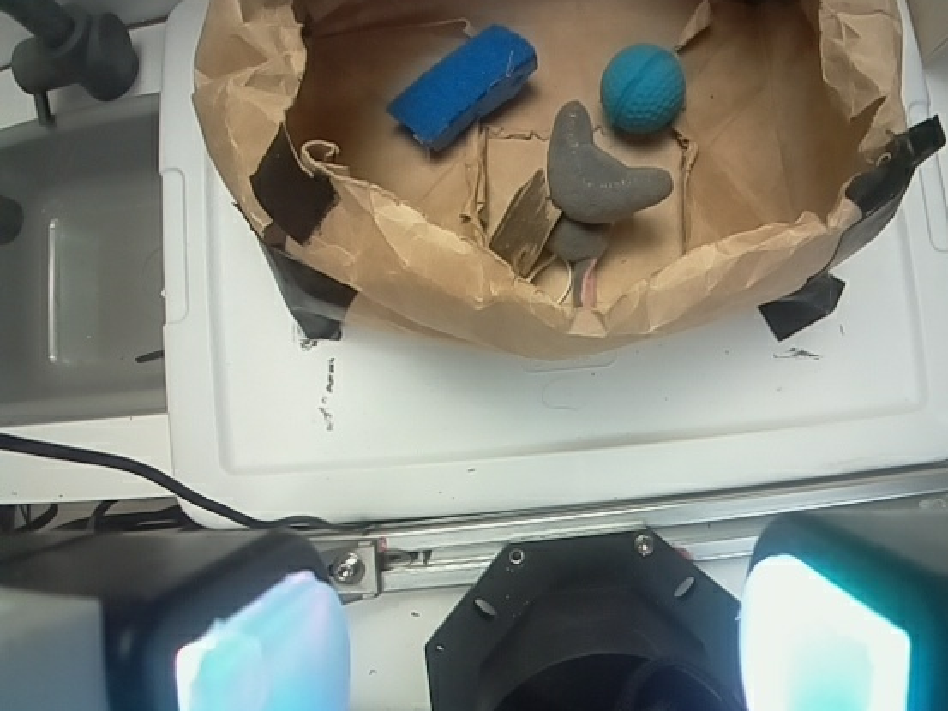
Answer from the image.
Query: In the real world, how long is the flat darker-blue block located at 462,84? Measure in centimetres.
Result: ~7 centimetres
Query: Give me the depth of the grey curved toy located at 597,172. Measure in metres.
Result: ~0.25 metres
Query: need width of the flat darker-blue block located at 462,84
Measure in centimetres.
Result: ~3 centimetres
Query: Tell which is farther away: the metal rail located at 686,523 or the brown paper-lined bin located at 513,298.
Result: the metal rail
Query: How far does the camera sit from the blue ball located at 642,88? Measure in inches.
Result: ~10 inches
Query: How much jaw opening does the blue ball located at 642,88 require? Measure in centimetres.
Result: ~4 centimetres
